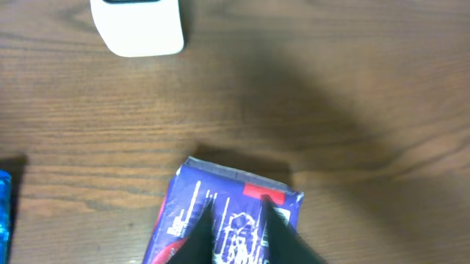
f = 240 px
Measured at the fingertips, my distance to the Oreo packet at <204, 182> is 5 inches.
